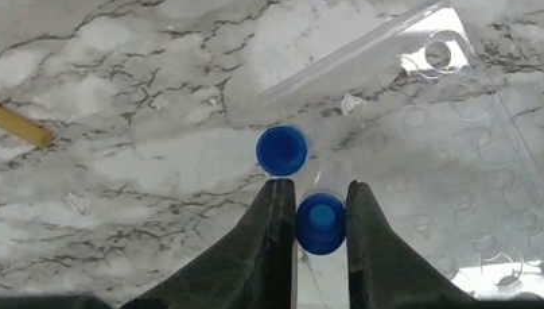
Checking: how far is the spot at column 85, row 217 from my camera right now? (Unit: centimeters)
That's 26.0 cm.
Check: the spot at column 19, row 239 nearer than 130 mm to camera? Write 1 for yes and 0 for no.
0
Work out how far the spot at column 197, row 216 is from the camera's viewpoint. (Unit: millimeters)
Depth: 251 mm.
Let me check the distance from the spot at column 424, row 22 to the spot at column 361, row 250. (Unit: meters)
I'd say 0.156 m.
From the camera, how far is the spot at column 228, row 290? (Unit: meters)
Maybe 0.083 m.
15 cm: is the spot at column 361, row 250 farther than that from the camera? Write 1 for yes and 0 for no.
0
